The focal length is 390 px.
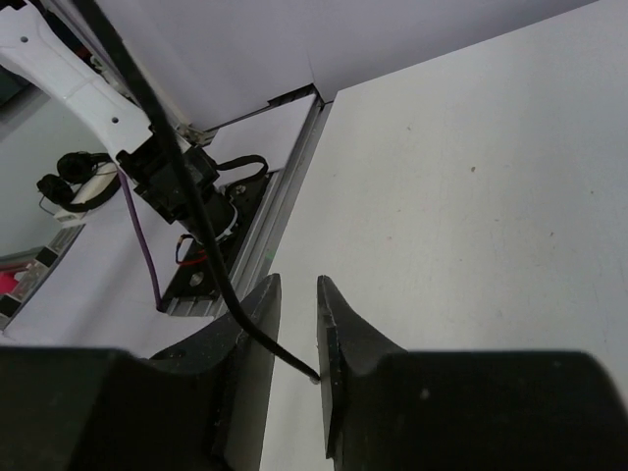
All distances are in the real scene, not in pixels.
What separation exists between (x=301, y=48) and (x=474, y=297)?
49.9 cm

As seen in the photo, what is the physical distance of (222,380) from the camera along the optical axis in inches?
2.38

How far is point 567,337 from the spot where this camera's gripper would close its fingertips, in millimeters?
190

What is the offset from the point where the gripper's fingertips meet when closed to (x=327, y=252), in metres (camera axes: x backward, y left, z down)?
(-0.239, -0.019, -0.005)

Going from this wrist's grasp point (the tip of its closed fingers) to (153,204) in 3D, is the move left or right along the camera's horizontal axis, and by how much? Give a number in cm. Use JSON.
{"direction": "left", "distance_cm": 16.4}

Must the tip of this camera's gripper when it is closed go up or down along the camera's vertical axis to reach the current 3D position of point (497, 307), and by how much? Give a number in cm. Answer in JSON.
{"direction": "down", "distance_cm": 3.0}

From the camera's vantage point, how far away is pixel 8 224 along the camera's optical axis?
1789mm

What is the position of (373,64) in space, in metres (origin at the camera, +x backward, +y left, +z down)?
(-0.601, -0.093, -0.278)

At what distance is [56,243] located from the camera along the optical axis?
0.777 meters

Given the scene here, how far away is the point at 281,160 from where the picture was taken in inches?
21.94

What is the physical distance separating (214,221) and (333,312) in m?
0.379

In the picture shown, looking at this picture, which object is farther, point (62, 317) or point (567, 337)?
point (62, 317)

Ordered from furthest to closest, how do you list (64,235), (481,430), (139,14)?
1. (64,235)
2. (139,14)
3. (481,430)

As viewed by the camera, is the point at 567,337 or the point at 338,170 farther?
the point at 338,170

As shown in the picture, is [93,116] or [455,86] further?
[455,86]

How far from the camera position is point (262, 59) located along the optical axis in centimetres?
63.9

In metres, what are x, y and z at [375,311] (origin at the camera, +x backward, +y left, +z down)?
(-0.316, -0.050, 0.058)

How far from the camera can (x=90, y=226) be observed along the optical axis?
769 millimetres

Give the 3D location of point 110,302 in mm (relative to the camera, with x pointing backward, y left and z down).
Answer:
(-537, 287, 86)

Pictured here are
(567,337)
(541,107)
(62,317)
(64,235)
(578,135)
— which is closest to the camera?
(567,337)

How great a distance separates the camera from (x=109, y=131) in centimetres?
38.5

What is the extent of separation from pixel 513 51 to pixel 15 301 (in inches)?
34.40

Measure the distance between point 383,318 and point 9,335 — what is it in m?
0.652

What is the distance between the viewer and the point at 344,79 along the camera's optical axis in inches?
24.96

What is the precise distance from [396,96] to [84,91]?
0.372m

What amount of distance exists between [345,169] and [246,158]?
120 millimetres

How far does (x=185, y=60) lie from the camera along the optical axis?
2.212 ft
